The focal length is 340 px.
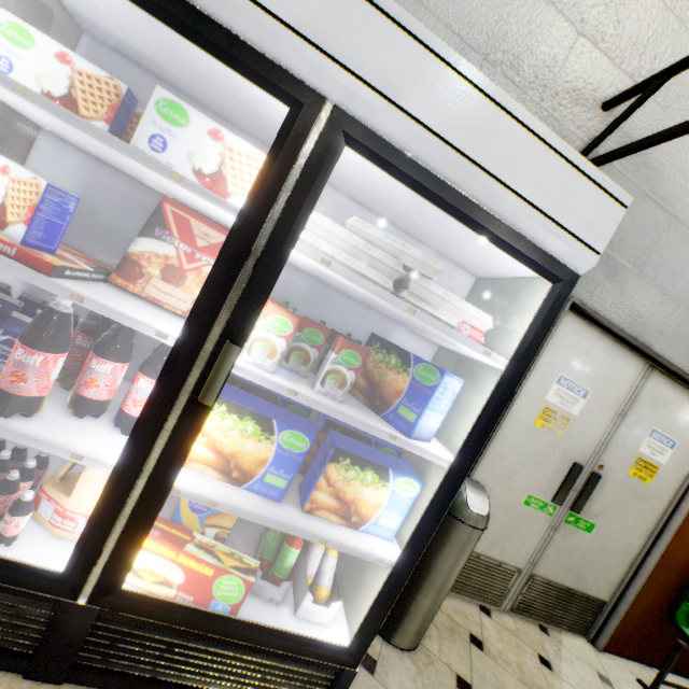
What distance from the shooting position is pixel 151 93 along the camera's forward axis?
145cm

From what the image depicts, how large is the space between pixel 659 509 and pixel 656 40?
11.2 ft

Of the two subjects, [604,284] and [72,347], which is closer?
[72,347]

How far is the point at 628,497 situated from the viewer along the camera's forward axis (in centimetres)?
280

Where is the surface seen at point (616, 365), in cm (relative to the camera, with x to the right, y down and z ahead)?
(201, 16, 255)

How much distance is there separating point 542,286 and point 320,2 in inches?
46.4

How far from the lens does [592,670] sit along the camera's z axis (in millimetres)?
2615

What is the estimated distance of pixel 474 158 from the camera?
1055mm

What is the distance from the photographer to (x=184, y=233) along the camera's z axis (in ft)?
4.33

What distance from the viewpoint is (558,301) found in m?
1.22

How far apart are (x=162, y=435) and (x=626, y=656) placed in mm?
4332

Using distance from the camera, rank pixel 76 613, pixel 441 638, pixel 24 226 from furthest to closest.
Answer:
pixel 441 638 → pixel 76 613 → pixel 24 226

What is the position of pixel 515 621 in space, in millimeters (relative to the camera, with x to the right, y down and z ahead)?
(1341, 2178, 2707)

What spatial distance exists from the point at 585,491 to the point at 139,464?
309 centimetres

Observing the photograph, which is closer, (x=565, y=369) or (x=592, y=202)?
(x=592, y=202)

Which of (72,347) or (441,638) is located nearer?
(72,347)

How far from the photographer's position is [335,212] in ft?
5.48

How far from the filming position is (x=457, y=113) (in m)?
1.02

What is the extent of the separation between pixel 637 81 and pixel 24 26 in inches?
120

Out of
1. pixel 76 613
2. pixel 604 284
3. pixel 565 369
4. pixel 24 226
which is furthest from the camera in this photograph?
pixel 565 369

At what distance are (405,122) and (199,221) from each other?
0.83 m

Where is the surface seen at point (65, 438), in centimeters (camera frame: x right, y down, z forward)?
(-87, 29, 107)

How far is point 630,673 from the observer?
111 inches
